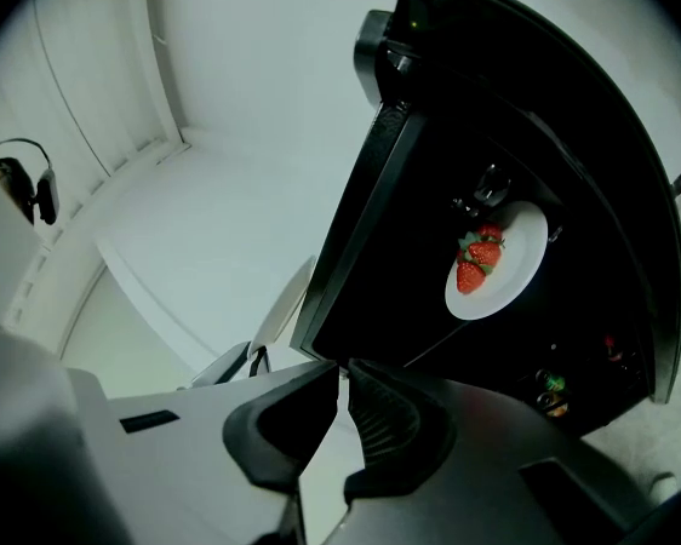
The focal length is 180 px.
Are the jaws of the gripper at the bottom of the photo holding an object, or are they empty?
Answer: They are empty.
Give me the depth of the surface at <209, 164>. Report lengths in cm. Round it. Use a full sentence.
Answer: The surface at <209, 164> has a depth from the camera of 105 cm.
What's nearer the camera in this picture, the surface at <219, 252> or the surface at <511, 257>? Use a full sentence.
Answer: Between the surface at <219, 252> and the surface at <511, 257>, the one more in the foreground is the surface at <511, 257>.
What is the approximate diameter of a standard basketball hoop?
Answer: A standard basketball hoop has an inner diameter of approximately 46 centimetres (18 inches).
Compared with the surface at <241, 191>, is the strawberry plate at pixel <493, 265> closer to the camera?
Answer: Yes.
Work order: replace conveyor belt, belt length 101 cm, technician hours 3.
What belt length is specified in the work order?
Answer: The specified belt length is 101 cm.
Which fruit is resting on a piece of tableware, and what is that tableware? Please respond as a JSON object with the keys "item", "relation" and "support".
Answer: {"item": "strawberries", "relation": "on", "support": "white plate"}
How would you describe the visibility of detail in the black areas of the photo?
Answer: The black areas are very dark, and little detail can be discerned in them.
